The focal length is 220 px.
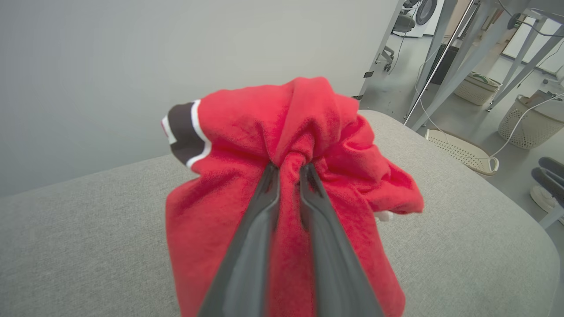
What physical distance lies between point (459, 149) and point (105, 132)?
4.875ft

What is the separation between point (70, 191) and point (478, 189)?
0.69 metres

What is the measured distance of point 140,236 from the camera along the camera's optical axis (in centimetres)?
24.4

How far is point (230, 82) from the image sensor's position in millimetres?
541

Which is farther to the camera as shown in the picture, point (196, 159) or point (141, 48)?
point (141, 48)

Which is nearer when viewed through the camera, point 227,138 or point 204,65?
point 227,138

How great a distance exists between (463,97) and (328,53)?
8.323 ft

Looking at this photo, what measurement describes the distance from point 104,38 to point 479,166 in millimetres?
1485

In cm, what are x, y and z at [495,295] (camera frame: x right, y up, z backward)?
(28.1, -19.0, -26.3)

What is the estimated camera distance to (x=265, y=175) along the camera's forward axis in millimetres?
96

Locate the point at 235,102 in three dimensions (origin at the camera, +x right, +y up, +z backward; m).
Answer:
(-0.023, 0.025, -0.109)

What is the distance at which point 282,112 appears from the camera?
0.11m

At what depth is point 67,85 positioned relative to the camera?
1.274 feet

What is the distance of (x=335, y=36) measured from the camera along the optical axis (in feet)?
1.94

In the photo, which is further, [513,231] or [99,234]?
[513,231]

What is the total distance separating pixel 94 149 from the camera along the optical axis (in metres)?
0.49

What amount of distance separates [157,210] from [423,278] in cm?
34.7

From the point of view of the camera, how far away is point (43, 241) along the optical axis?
0.22 meters

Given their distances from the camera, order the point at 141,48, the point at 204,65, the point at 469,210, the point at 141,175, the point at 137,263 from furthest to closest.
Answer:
the point at 204,65 → the point at 141,48 → the point at 469,210 → the point at 141,175 → the point at 137,263

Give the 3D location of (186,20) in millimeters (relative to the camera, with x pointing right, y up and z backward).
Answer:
(-183, 253, -410)

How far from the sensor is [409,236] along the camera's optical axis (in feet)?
0.99

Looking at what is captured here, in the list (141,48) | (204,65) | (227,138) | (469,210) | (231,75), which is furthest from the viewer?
(231,75)

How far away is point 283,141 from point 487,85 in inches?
118.08
